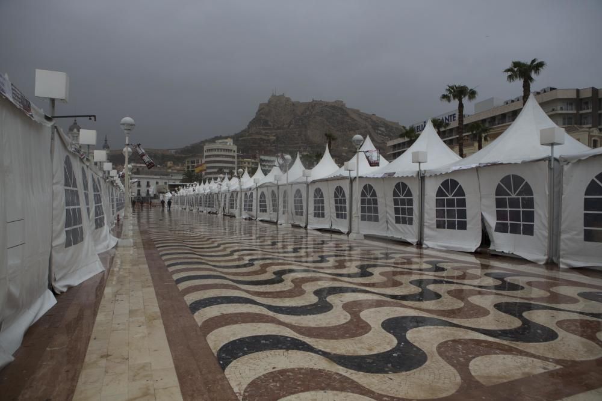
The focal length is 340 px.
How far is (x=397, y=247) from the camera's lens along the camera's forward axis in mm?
8891

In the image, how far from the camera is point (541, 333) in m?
2.95

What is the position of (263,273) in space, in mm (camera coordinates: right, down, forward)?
(-583, 1156, 5320)

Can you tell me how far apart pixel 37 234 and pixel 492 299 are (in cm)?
502

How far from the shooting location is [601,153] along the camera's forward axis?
5.61 m

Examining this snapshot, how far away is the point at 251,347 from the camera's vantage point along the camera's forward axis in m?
2.57

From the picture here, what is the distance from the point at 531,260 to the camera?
667cm

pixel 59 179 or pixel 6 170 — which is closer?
pixel 6 170

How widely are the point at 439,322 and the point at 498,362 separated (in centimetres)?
81

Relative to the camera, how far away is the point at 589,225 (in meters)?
5.86

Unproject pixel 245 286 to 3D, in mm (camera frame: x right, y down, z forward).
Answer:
(-738, 1141, 4480)

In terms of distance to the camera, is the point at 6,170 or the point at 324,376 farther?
the point at 6,170

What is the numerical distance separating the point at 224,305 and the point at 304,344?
4.30 feet

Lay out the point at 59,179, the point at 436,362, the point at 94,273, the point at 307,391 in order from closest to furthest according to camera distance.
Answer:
the point at 307,391 → the point at 436,362 → the point at 59,179 → the point at 94,273

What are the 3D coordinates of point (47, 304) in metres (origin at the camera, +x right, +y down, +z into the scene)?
(-2.61, 1.07, 3.47)

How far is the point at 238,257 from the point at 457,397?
5340 millimetres

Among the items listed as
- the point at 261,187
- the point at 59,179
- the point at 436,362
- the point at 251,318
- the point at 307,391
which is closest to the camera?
the point at 307,391

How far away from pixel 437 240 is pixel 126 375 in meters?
8.17

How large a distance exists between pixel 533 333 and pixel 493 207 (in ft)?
17.2

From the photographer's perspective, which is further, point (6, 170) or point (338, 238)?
point (338, 238)

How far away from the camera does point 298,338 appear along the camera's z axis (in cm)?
275

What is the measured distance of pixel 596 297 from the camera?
4.16m

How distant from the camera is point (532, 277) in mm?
5316
